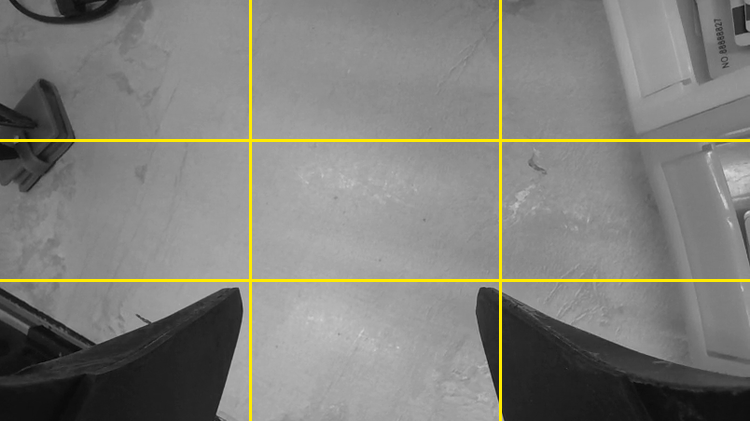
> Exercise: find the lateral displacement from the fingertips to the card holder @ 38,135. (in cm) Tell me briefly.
Should be 33.3 cm left.
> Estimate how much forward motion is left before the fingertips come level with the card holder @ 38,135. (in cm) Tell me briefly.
27.4 cm from the fingertips.
